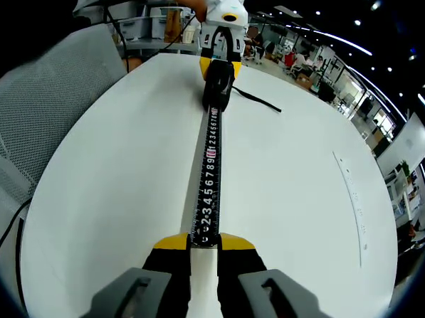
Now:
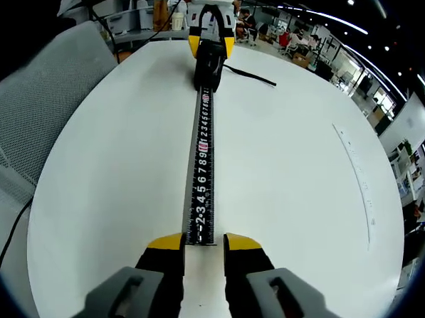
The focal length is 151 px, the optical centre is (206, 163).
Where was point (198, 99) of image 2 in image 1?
[205, 117]
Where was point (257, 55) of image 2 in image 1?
[263, 78]
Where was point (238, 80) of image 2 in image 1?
[245, 103]
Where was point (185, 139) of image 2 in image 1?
[190, 159]
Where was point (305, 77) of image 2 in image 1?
[308, 102]
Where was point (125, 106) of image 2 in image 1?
[132, 118]
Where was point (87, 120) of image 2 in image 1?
[93, 127]
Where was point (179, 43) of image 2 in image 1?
[189, 57]
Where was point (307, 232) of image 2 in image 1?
[300, 255]
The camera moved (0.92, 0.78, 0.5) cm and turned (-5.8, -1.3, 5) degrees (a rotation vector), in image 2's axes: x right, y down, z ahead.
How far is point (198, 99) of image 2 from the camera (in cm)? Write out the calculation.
In image 1: (205, 117)
Lens distortion: small
With the camera's turn undone = (205, 117) rotated by (5.8, 1.3, -5) degrees = (204, 100)
Disparity in x = 204 - 198 = 6 px, too small to triangulate
Depth by eye ~ 21.7 cm
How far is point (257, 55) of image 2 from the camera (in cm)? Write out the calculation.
In image 1: (263, 78)
Lens distortion: too large to triangulate
Depth by eye ~ 43.3 cm
